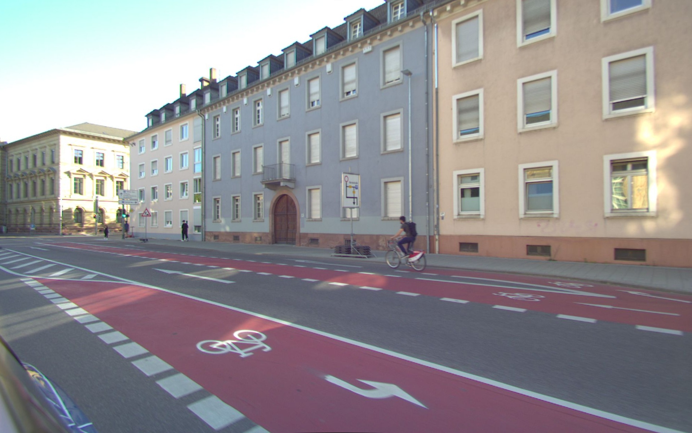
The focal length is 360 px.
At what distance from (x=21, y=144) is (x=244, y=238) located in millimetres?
63760

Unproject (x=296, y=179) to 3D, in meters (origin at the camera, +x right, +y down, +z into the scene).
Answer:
(-2.89, -2.28, 23.46)

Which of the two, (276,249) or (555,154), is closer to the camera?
(555,154)

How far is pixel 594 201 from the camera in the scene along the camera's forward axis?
42.3 ft

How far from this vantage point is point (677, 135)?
1146 cm

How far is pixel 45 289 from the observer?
8.00 meters

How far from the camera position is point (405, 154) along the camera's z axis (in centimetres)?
1808

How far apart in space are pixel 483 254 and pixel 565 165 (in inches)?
181

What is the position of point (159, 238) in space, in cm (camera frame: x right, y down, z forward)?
(-1852, 228, 3687)

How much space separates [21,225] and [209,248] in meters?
62.3

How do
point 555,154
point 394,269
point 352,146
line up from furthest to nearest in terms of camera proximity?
point 352,146
point 555,154
point 394,269

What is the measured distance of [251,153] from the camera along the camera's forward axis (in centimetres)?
2683

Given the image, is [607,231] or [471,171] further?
[471,171]

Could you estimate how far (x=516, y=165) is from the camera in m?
14.7

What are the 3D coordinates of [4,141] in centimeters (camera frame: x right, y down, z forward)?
(-6414, -1357, 6871)

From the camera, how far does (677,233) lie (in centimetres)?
1145

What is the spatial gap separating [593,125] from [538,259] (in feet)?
16.8

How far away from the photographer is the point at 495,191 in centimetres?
1519

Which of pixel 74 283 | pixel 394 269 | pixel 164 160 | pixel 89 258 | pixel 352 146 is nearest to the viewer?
pixel 74 283

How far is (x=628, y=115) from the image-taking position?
12.3 meters

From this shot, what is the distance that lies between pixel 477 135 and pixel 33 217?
75984 millimetres

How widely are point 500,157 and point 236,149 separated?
1997 cm

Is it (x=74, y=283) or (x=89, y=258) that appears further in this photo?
(x=89, y=258)
